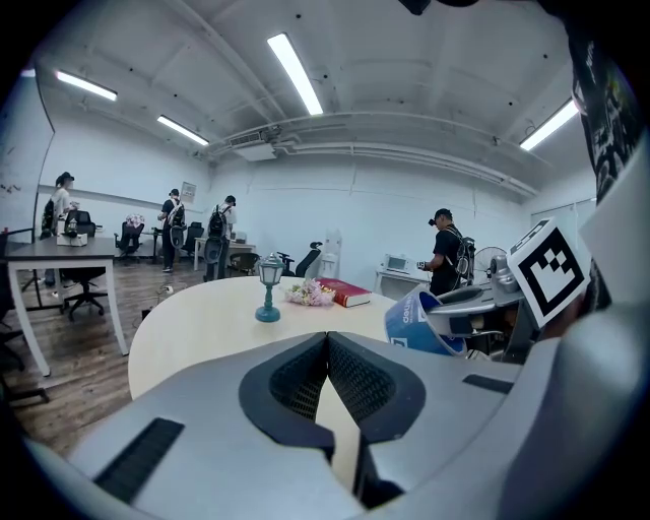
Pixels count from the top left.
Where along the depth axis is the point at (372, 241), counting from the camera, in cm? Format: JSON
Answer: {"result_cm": 285.1}
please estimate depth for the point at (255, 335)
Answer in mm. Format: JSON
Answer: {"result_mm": 334}
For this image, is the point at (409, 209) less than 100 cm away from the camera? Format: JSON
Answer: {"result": false}
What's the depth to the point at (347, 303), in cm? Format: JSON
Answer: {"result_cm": 61.9}
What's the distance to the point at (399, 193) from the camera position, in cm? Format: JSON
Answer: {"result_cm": 271.8}
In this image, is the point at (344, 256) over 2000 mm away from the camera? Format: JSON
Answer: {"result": true}
